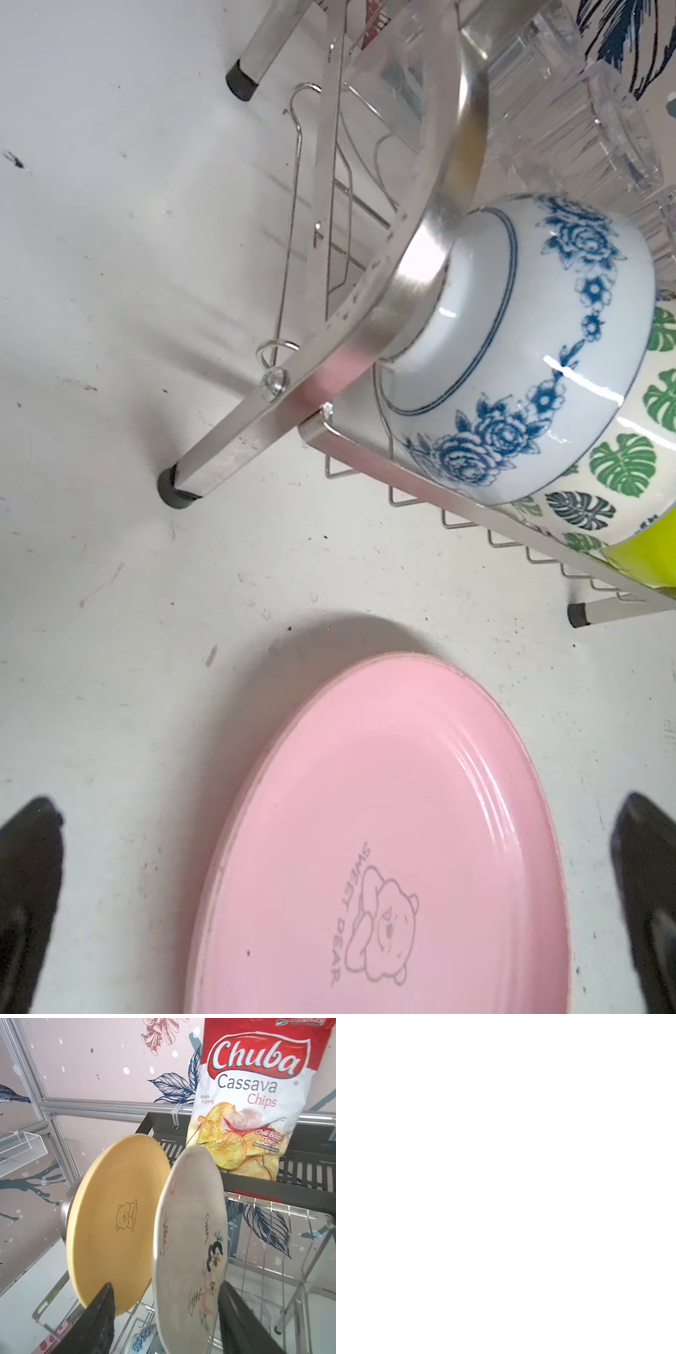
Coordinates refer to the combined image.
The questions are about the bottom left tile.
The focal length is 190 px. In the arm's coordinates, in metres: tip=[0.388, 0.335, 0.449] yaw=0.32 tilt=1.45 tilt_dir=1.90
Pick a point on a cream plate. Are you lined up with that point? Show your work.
Cream plate: at (189, 1239)
Going straight down, the gripper lands at: (170, 1343)
Offset right in the image ≈ 0.024 m
Offset up in the image ≈ 0.092 m
Image right, in the arm's axes = (cos(yaw), sin(yaw)) = (cos(0.32), sin(0.32)) = (0.949, 0.315)
Image up, in the arm's axes = (-sin(yaw), cos(yaw)) = (-0.315, 0.949)
Move = offset right × image right + offset up × image up = 0.024 × (0.949, 0.315) + 0.092 × (-0.315, 0.949) = (-0.006, 0.095) m
New position = tip + move = (0.388, 0.335) + (-0.006, 0.095) = (0.382, 0.430) m
Length of the move = √((-0.006)² + 0.095²) = 0.095 m
Lined up (within 0.02 m)? 0.095 ≥ 0.02, so no
